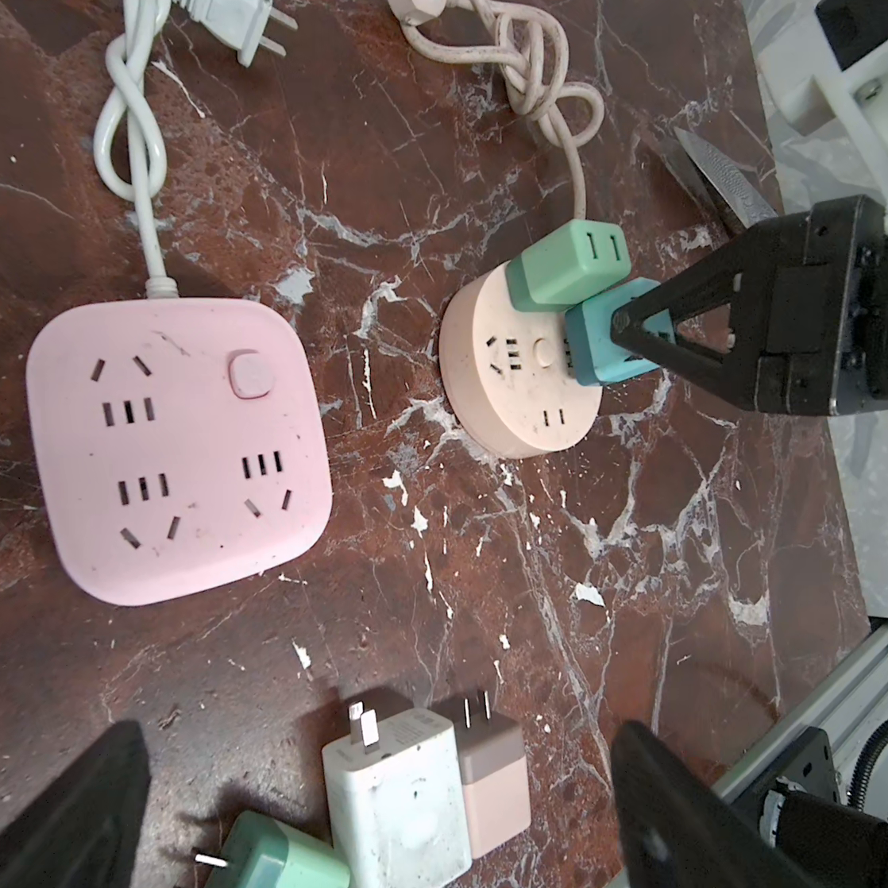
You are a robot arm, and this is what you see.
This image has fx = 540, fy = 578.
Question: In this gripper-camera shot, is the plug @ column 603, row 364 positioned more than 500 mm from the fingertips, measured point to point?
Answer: no

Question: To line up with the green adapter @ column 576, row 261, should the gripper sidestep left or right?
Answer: right

